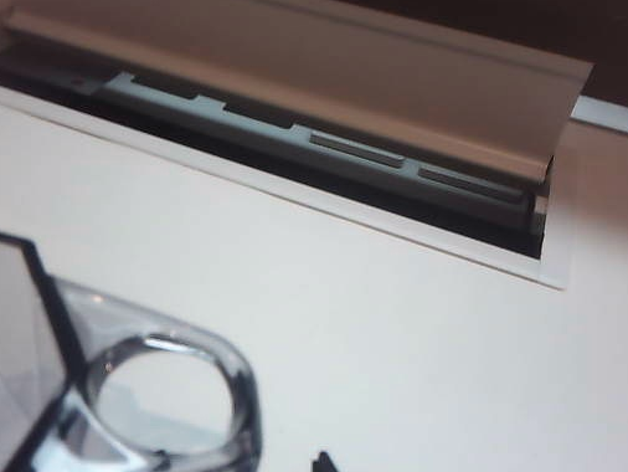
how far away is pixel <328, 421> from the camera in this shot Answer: 19.1 cm
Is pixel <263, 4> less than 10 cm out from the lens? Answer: No
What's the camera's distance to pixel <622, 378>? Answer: 21.9 cm
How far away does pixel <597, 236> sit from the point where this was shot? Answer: 28.1 cm
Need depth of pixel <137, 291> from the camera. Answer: 22.5 cm
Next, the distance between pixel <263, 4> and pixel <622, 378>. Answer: 26.2 cm
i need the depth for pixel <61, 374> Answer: 19.0 cm
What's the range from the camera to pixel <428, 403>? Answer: 20.1 cm
